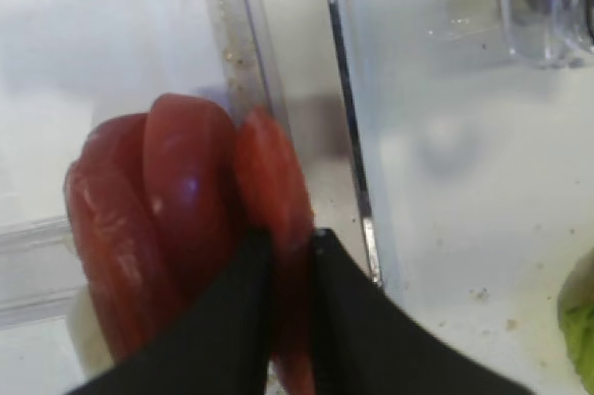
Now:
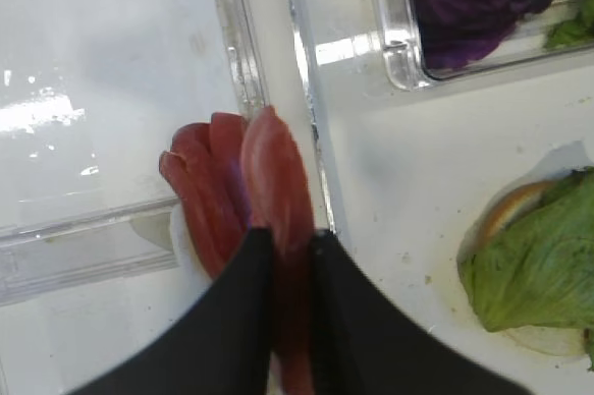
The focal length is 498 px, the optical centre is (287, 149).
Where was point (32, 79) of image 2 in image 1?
out of view
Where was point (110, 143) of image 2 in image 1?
[18, 124]
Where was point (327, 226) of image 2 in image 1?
[364, 251]
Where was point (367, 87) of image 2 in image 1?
[442, 33]
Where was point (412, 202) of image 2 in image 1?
[499, 218]
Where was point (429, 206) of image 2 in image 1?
[526, 224]
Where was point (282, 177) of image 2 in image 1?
moved
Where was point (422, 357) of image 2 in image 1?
on the gripper
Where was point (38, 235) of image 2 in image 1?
out of view
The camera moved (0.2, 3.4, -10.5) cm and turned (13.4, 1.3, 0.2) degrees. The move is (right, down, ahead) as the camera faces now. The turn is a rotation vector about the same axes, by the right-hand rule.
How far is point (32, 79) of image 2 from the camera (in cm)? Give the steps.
In image 1: out of view, so can't triangulate
Depth by eye ≈ 26.4 cm
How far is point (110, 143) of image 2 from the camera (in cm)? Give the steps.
In image 1: (18, 124)
Lens distortion: small
Without the rotation = (18, 124) rotated by (-13.4, -1.3, -0.2) degrees = (-1, 243)
Disparity in x = -1 - 110 = -111 px
Pixels from centre = -1 - 287 = -288 px
Depth = (focal length * move right - pixels from centre * move ahead) / disparity = (498 * 0.2 - (-288) * (-10.5)) / (-111) = (99.6 - 3024) / (-111) = -2924.4 / (-111) = 26.3 cm
